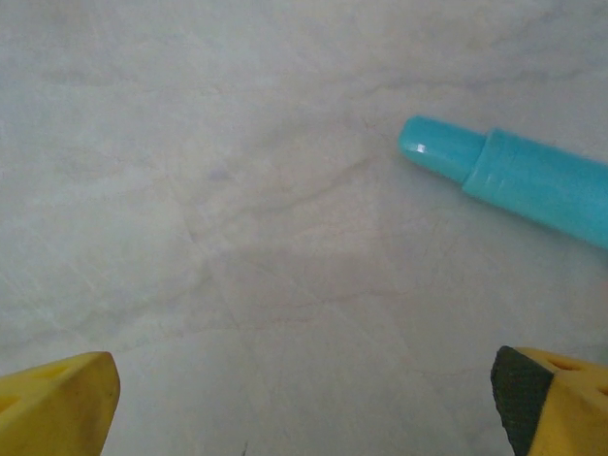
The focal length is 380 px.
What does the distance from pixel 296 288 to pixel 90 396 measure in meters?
0.094

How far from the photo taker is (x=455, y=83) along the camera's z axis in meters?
0.222

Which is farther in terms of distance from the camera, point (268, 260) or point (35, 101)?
point (35, 101)

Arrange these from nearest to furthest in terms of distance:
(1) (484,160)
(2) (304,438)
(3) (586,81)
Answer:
(2) (304,438)
(1) (484,160)
(3) (586,81)

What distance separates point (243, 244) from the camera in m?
0.174

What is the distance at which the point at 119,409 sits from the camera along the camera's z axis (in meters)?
0.142

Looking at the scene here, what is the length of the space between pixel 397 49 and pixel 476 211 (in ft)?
0.382

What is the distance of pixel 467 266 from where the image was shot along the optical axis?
17.1 cm

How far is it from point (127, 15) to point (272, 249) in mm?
195

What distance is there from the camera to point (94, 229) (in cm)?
17.6

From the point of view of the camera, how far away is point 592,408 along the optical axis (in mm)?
64

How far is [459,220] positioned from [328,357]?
0.089 m

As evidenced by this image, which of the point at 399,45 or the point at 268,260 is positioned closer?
the point at 268,260

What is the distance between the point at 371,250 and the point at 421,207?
34 millimetres

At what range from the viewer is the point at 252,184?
0.618 ft

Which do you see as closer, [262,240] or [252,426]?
[252,426]

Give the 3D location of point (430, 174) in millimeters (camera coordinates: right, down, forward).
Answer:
(64, -27, 192)

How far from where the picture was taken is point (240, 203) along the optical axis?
0.602 feet

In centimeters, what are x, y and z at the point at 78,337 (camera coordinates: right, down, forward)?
(-9.3, 4.5, 15.4)

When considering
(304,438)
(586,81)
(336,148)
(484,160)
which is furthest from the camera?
(586,81)

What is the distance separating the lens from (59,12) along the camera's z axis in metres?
0.247

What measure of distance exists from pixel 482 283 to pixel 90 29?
0.893ft

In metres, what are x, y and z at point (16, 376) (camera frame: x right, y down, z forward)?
(-0.059, 0.031, 0.077)
